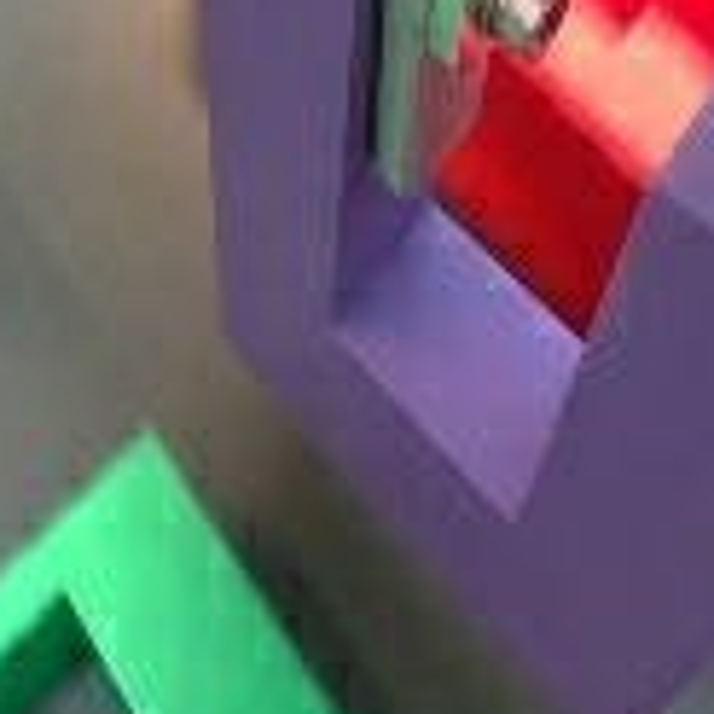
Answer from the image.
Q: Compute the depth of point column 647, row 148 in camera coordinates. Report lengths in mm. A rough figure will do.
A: Approx. 198 millimetres.
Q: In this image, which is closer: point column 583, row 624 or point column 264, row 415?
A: Point column 583, row 624.
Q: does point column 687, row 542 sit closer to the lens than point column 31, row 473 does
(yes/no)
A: Yes.
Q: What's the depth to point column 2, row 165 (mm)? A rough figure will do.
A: Approx. 243 millimetres.
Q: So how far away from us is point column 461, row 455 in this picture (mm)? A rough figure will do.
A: Approx. 158 millimetres.
